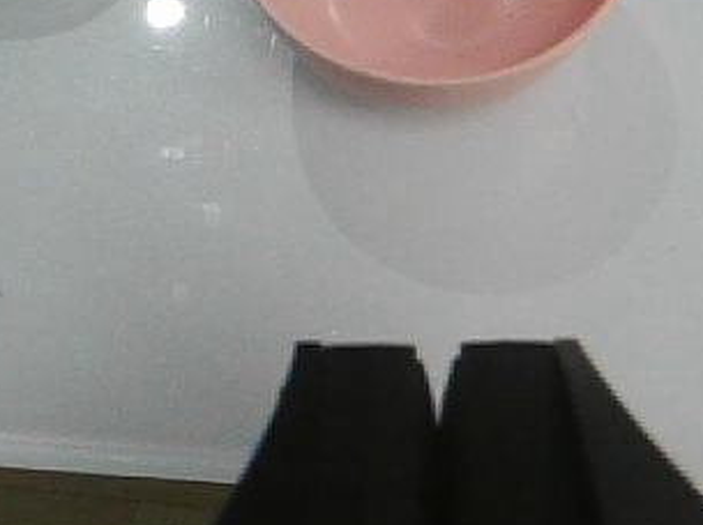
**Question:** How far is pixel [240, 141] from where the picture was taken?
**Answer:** 15.8 in

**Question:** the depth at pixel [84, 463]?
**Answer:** 14.5 in

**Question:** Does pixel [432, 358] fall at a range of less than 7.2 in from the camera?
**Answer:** no

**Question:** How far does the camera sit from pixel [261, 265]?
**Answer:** 15.2 in

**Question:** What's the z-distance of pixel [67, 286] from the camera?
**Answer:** 15.2 in

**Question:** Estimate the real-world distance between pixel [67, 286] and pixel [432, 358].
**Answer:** 4.8 in

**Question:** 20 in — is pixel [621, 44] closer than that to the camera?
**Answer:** yes

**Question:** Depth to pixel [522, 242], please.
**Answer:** 15.1 in

